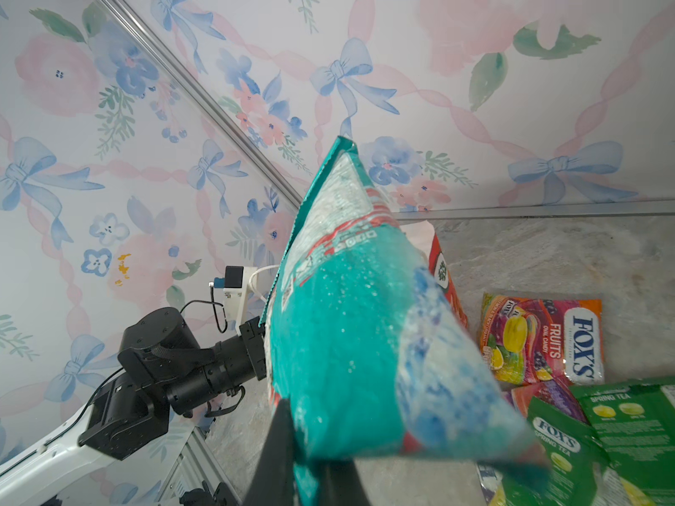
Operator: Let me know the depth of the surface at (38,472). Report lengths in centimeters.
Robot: I'd estimate 27.8 cm.
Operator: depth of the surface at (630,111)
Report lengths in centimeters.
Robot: About 43.1 cm from the camera.
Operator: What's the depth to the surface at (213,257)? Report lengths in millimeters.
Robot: Close to 796 mm.
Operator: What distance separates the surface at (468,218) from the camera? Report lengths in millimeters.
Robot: I'd say 661 mm.
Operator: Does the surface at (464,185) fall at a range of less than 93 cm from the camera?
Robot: yes
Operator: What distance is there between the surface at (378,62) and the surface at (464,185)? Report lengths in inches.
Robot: Approximately 11.8 in.
